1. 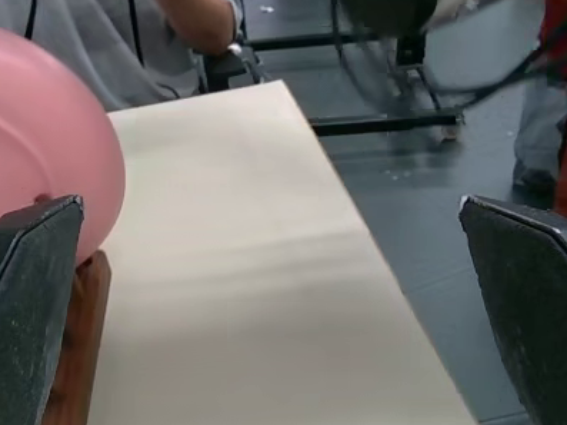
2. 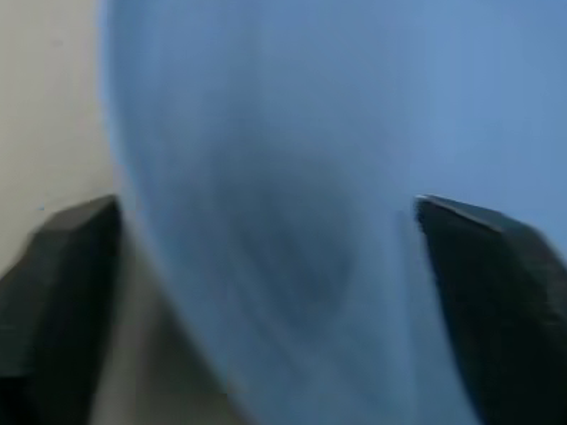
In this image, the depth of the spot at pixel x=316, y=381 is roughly 10.2 centimetres.
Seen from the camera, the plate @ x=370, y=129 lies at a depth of 12.8 centimetres.
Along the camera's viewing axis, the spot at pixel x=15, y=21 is 11.1 centimetres out.
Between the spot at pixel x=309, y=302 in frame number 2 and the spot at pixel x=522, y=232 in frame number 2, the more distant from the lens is the spot at pixel x=309, y=302 in frame number 2.
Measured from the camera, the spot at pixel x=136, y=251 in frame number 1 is 41.7 centimetres away.
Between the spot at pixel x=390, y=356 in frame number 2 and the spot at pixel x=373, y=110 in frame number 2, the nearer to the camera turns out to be the spot at pixel x=390, y=356 in frame number 2.
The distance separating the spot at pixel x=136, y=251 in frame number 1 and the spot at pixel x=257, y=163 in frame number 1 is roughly 14.8 centimetres.
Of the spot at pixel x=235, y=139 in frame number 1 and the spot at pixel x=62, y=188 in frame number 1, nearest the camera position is the spot at pixel x=62, y=188 in frame number 1.
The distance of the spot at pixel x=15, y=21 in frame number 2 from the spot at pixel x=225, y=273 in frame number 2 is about 6.9 centimetres.
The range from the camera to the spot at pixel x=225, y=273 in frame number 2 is 10.4 centimetres.
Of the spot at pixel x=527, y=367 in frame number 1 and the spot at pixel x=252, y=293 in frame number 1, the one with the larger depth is the spot at pixel x=252, y=293 in frame number 1.
